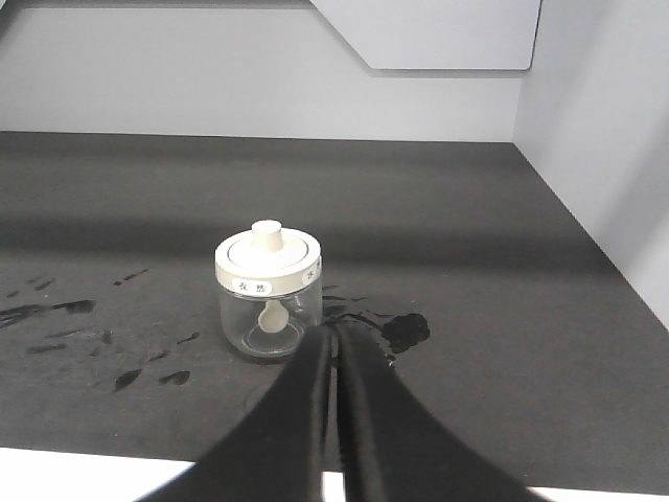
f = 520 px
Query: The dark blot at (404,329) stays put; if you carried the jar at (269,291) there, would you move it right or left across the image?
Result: right
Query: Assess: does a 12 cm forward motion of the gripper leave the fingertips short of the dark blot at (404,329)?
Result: yes
